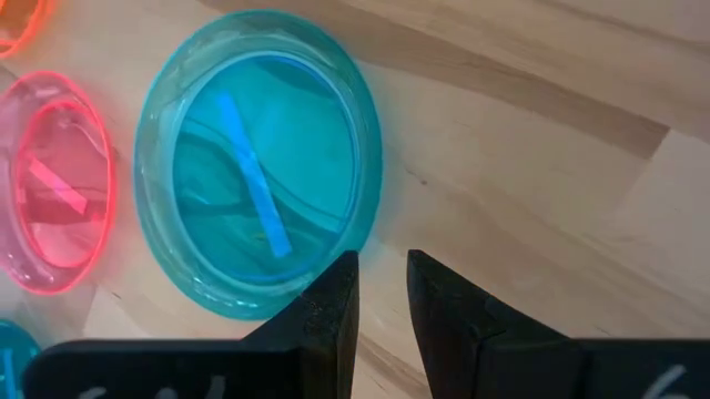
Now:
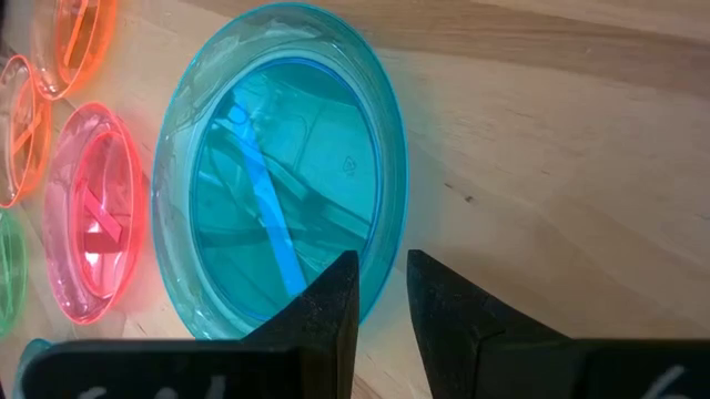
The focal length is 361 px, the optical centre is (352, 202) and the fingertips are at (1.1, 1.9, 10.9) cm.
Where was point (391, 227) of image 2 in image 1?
[368, 202]
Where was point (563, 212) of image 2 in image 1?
[487, 195]
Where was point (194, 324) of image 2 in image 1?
[196, 288]
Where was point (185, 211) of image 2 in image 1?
[169, 187]
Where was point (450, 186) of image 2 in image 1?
[410, 172]
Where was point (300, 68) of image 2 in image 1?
[287, 66]
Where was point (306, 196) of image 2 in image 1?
[290, 174]
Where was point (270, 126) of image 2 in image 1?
[255, 113]
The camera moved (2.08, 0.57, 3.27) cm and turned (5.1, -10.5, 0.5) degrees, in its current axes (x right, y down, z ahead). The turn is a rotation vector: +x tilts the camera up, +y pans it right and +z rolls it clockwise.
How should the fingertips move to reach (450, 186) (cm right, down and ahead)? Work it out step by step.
Match in image 1: (410, 172)
Lens distortion: small
Corrected for the turn = (410, 172) rotated by (-5.1, 10.5, -0.5) degrees = (480, 203)
Disparity in x = 480 − 450 = 30 px
Pixels from centre = 480 − 352 = 128 px
Depth = (focal length × move right − pixels from centre × move ahead) ÷ disparity = (361 × 2.08 − 128 × 3.27) ÷ 30 = (750.88 − 418.56) ÷ 30 = 332.32 ÷ 30 = 11.1 cm
Right of the camera = (x − centre x) × depth ÷ focal length = (450 − 352) × 11.1 ÷ 361 = 3.0 cm
Down from the camera = (y − centre y) × depth ÷ focal length = (186 − 202) × 11.1 ÷ 361 = -0.5 cm
Offset = (right, down, depth) − fingertips = (3.0, -0.5, 11.1) − (1.1, 1.9, 10.9) = (1.9, -2.4, 0.2) cm
Between the fingers? no
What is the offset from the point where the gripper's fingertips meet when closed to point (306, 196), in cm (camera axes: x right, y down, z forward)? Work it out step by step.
Match in image 1: (290, 174)
Lens distortion: small
Corrected for the turn = (290, 174) rotated by (-5.1, 10.5, -0.5) degrees = (357, 207)
Disparity in x = 357 − 306 = 51 px
Pixels from centre = 357 − 352 = 5 px
Depth = (focal length × move right − pixels from centre × move ahead) ÷ disparity = (361 × 2.08 − 5 × 3.27) ÷ 51 = (750.88 − 16.35) ÷ 51 = 734.53 ÷ 51 = 14.4 cm
Right of the camera = (x − centre x) × depth ÷ focal length = (306 − 352) × 14.4 ÷ 361 = -1.8 cm
Down from the camera = (y − centre y) × depth ÷ focal length = (196 − 202) × 14.4 ÷ 361 = -0.2 cm
Offset = (right, down, depth) − fingertips = (-1.8, -0.2, 14.4) − (1.1, 1.9, 10.9) = (-2.9, -2.1, 3.5) cm
Between the fingers? no
